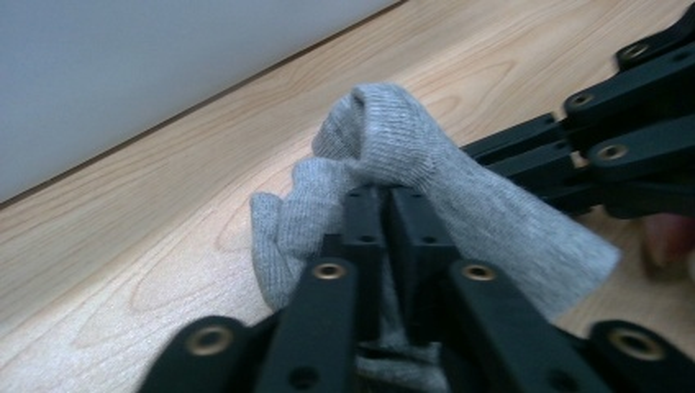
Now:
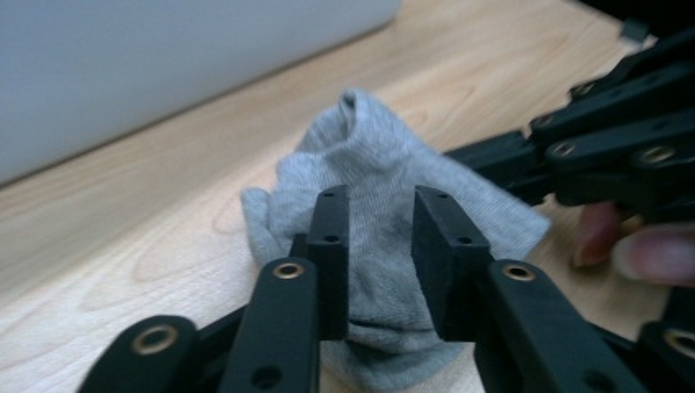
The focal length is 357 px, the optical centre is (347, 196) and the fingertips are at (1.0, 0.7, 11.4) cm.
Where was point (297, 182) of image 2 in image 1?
[314, 192]
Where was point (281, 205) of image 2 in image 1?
[293, 218]
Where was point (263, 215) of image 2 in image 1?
[272, 226]
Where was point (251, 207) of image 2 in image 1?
[261, 215]
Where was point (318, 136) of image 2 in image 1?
[336, 132]
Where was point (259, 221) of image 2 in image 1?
[267, 234]
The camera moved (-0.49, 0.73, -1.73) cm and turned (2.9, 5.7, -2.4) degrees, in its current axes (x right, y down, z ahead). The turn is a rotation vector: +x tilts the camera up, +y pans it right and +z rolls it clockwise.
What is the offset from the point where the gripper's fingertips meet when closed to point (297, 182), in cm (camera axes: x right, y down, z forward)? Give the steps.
Same point in image 1: (314, 192)
Lens distortion: small
With the camera's turn undone = (314, 192) rotated by (-2.9, -5.7, 2.4) degrees = (278, 208)
Disparity in y = 208 - 182 = 26 px
Pixels from centre = 208 - 196 = 12 px
Depth = (focal length × move down - pixels from centre × move ahead) / disparity = (357 × 0.73 - 12 × (-1.73)) / 26 = (260.61 - (-20.76)) / 26 = 281.37 / 26 = 10.8 cm
Right of the camera = (x - centre x) × depth / focal length = (297 - 347) × 10.8 / 357 = -1.5 cm
Down from the camera = (y - centre y) × depth / focal length = (182 - 196) × 10.8 / 357 = -0.4 cm
Offset = (right, down, depth) - fingertips = (-1.5, -0.4, 10.8) - (1.0, 0.7, 11.4) = (-2.5, -1.1, -0.6) cm
Between the fingers? maybe
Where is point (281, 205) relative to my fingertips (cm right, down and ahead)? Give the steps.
Same point in image 1: (293, 218)
Lens distortion: small
With the camera's turn undone = (293, 218) rotated by (-2.9, -5.7, 2.4) degrees = (254, 234)
Disparity in y = 234 - 205 = 29 px
Pixels from centre = 234 - 196 = 38 px
Depth = (focal length × move down - pixels from centre × move ahead) / disparity = (357 × 0.73 - 38 × (-1.73)) / 29 = (260.61 - (-65.74)) / 29 = 326.35 / 29 = 11.3 cm
Right of the camera = (x - centre x) × depth / focal length = (281 - 347) × 11.3 / 357 = -2.1 cm
Down from the camera = (y - centre y) × depth / focal length = (205 - 196) × 11.3 / 357 = 0.3 cm
Offset = (right, down, depth) - fingertips = (-2.1, 0.3, 11.3) - (1.0, 0.7, 11.4) = (-3.1, -0.4, -0.1) cm
Between the fingers? maybe
